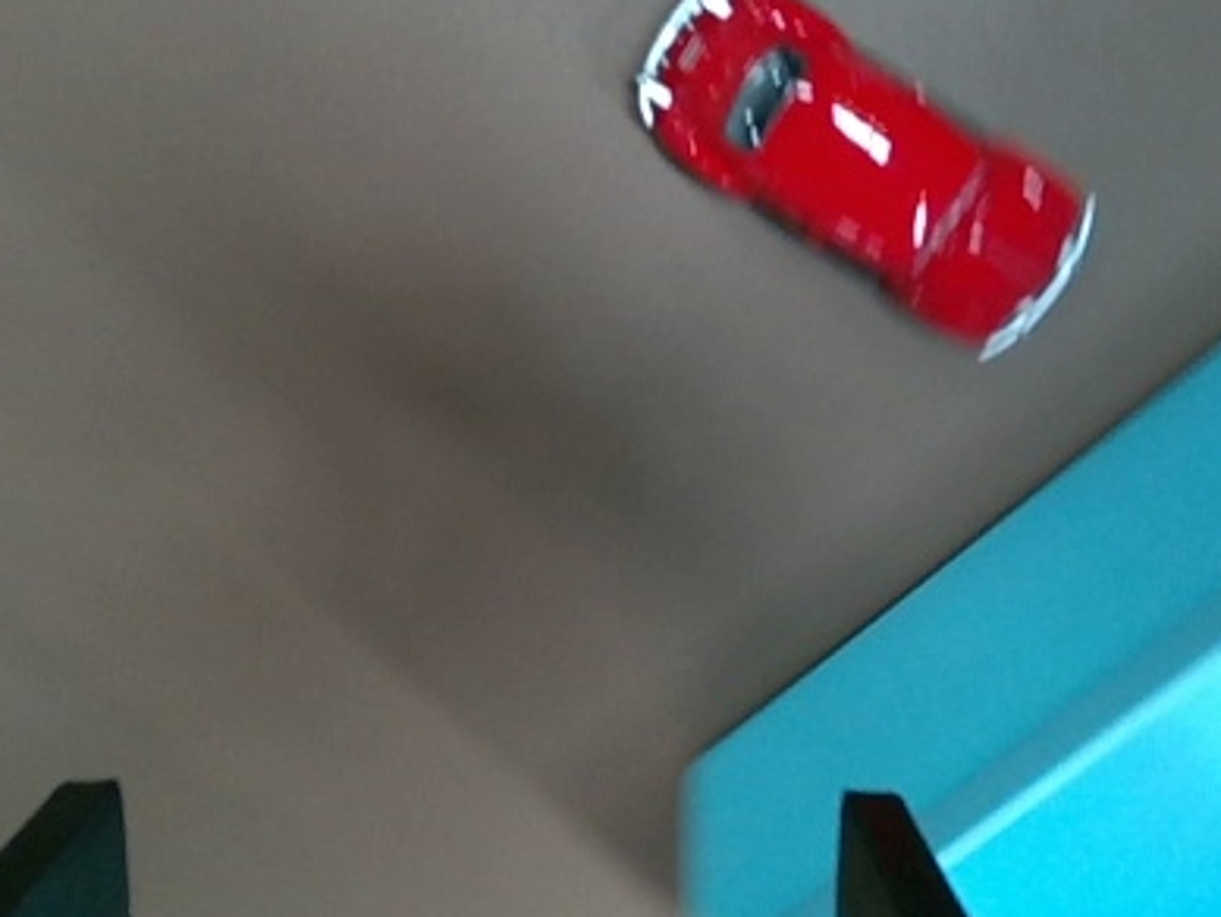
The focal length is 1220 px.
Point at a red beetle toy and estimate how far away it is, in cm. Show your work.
Pixel: (758, 92)
Endpoints: (660, 30), (1058, 293)
Span in pixels = √((1058 - 660)² + (293 - 30)²) = 477 px
Real span ≈ 11.4 cm
Depth = focal length · real span / span in pixels = 1220 · 11.4 / 477 = 29.2 cm
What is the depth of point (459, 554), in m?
0.33
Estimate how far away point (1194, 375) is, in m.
0.31
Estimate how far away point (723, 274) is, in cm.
30.9
